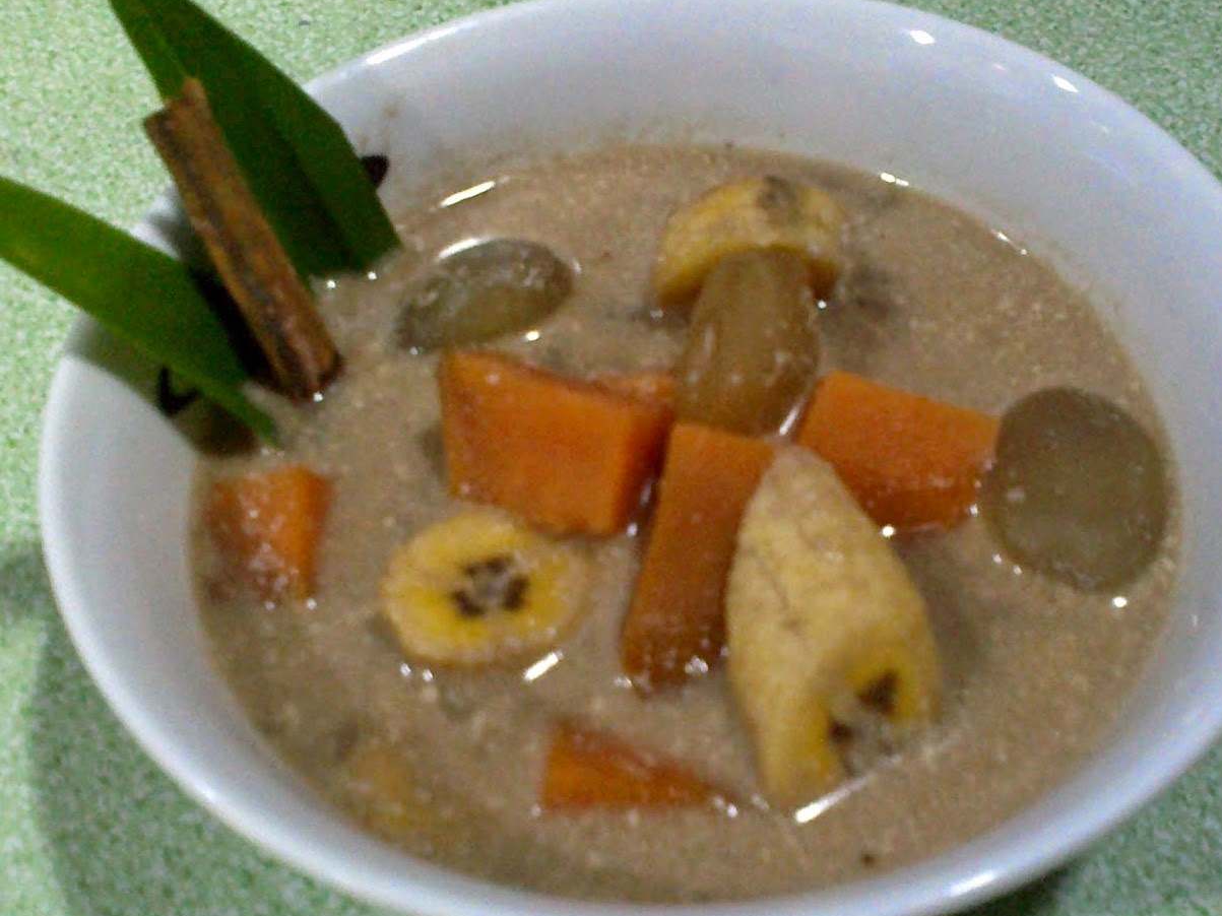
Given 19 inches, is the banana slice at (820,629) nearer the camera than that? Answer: Yes
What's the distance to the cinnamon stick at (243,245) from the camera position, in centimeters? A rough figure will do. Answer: In this image, the depth of the cinnamon stick at (243,245) is roughly 29 centimeters.
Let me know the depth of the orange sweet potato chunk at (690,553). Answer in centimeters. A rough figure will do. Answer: The distance from the camera to the orange sweet potato chunk at (690,553) is 27 centimeters.
